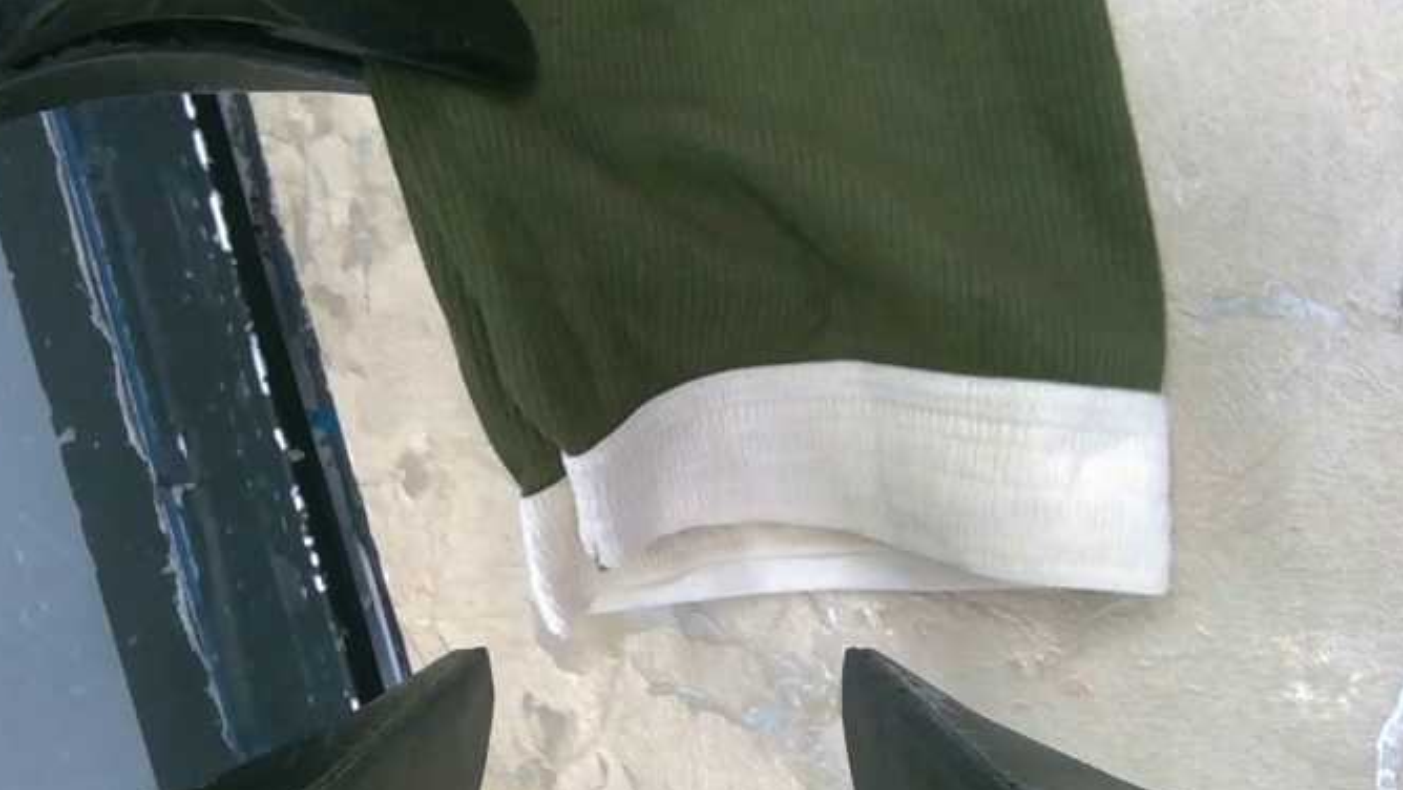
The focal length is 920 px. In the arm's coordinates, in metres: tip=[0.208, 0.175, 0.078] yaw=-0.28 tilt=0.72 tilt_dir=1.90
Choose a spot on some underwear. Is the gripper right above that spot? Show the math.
Underwear: at (776, 160)
Where the gripper would land: (791, 561)
Gap right in the picture ≈ 0.002 m
Gap up in the picture ≈ 0.085 m
Picture right, in the arm's axes = (cos(yaw), sin(yaw)) = (cos(-0.28), sin(-0.28)) = (0.961, -0.276)
Picture up, in the arm's axes = (-sin(yaw), cos(yaw)) = (0.276, 0.961)
Move = gap right × picture right + gap up × picture up = 0.002 × (0.961, -0.276) + 0.085 × (0.276, 0.961) = (0.025, 0.081) m
Goal = tip + move = (0.208, 0.175) + (0.025, 0.081) = (0.233, 0.256) m
Length of the move = √(0.025² + 0.081²) = 0.085 m
Lined up (within 0.02 m)? 0.085 ≥ 0.02, so no
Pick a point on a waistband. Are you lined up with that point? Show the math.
Waistband: at (860, 486)
Where the gripper would land: (791, 561)
Gap right in the picture ≈ 0.017 m
Gap up in the picture ≈ 0.020 m
Picture right, in the arm's axes = (cos(yaw), sin(yaw)) = (cos(-0.28), sin(-0.28)) = (0.961, -0.276)
Picture up, in the arm's axes = (-sin(yaw), cos(yaw)) = (0.276, 0.961)
Move = gap right × picture right + gap up × picture up = 0.017 × (0.961, -0.276) + 0.020 × (0.276, 0.961) = (0.022, 0.015) m
Goal = tip + move = (0.208, 0.175) + (0.022, 0.015) = (0.230, 0.190) m
Length of the move = √(0.022² + 0.015²) = 0.027 m
Lined up (within 0.02 m)? 0.027 ≥ 0.02, so no
